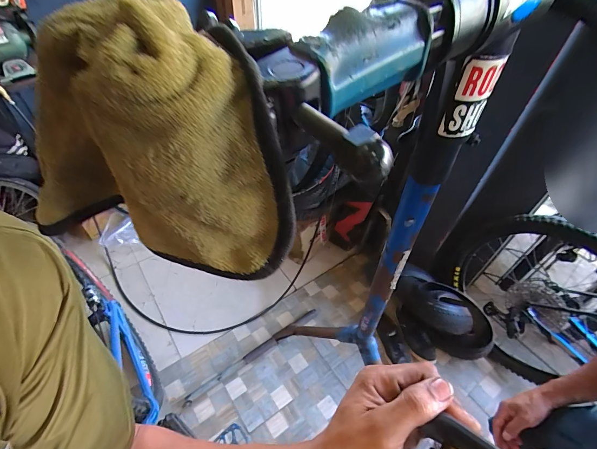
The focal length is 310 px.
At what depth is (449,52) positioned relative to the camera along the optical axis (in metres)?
0.224

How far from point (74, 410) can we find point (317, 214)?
1.387 m

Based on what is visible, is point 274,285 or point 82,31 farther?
point 274,285

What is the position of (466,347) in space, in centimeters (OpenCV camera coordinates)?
(67.7, 49.6, 121.2)

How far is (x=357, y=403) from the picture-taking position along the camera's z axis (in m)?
0.228

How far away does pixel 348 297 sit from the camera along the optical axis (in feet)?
4.962

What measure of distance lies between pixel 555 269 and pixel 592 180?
979 millimetres

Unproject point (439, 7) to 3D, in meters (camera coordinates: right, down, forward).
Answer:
(0.088, -0.134, 0.197)

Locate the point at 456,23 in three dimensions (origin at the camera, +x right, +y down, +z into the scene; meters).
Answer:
(0.097, -0.122, 0.193)

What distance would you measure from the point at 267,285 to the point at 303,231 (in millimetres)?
415

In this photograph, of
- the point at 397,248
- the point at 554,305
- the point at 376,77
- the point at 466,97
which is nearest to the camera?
the point at 376,77

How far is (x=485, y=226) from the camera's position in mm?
1199

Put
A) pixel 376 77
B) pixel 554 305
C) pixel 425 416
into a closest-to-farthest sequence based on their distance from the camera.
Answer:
pixel 376 77 < pixel 425 416 < pixel 554 305

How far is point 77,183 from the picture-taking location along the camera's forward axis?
0.579 feet

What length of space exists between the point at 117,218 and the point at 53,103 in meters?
1.896

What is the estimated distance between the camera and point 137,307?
144.8 centimetres

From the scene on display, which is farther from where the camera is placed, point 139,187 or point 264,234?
point 264,234

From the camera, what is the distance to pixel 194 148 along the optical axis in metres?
0.127

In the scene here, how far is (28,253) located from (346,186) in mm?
1276

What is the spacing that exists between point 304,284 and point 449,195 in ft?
2.579

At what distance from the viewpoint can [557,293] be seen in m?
1.126

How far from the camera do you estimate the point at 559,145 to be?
982 millimetres

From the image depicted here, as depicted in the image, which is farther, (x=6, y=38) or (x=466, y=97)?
(x=6, y=38)
